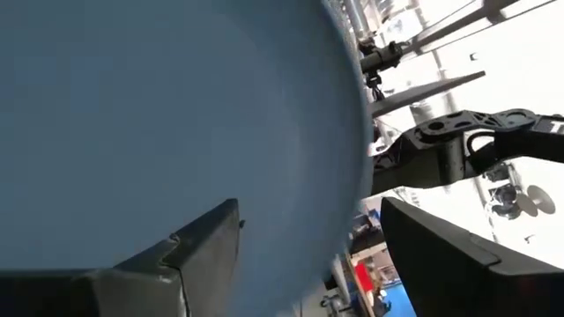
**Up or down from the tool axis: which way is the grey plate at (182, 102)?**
Up

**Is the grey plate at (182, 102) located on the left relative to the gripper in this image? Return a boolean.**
True

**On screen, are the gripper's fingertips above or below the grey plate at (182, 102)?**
Below

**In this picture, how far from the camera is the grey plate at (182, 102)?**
Approximately 15.9 centimeters

